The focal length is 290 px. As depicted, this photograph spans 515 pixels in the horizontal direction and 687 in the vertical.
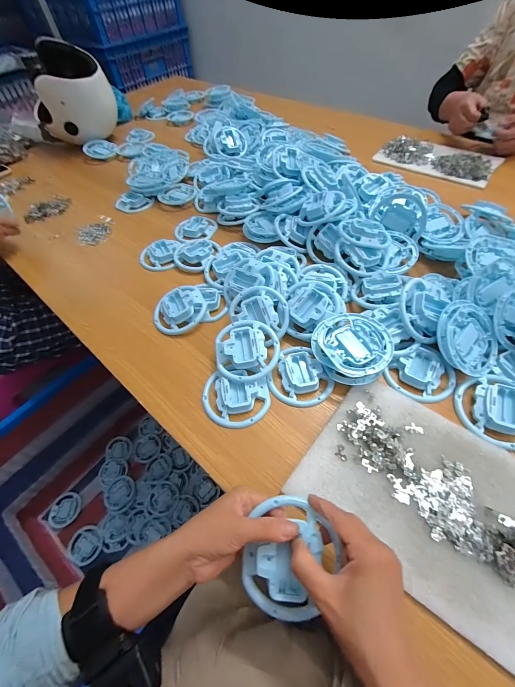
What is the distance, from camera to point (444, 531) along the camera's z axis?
31.9cm

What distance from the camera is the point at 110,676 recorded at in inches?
8.94

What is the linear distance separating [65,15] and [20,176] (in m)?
1.334

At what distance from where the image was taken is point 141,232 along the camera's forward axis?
69.6cm

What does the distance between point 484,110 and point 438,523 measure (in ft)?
3.307

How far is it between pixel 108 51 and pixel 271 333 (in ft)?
6.135

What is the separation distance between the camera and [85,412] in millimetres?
934

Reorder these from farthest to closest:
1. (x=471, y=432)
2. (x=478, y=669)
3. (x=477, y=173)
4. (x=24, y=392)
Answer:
(x=24, y=392) > (x=477, y=173) > (x=471, y=432) > (x=478, y=669)

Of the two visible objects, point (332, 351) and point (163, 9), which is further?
point (163, 9)

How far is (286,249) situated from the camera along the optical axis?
0.594 metres

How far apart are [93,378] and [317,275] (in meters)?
0.772

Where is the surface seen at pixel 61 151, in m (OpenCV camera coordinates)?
(-0.670, -0.655, 0.984)

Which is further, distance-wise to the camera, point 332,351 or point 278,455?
point 332,351

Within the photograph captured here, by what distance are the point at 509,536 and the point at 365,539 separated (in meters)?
0.192

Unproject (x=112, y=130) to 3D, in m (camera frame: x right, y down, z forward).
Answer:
(-0.507, -0.746, 1.011)

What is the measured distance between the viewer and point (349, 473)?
14.16 inches

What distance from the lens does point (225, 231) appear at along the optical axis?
69.0 cm

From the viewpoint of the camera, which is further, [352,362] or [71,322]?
[71,322]

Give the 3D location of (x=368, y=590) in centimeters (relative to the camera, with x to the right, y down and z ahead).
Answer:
(8.5, 19.0, 22.2)

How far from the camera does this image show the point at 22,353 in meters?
0.756

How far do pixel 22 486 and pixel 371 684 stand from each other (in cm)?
105.4

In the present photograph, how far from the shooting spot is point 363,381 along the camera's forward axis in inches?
16.67

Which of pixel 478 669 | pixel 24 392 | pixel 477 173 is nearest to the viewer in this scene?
pixel 478 669
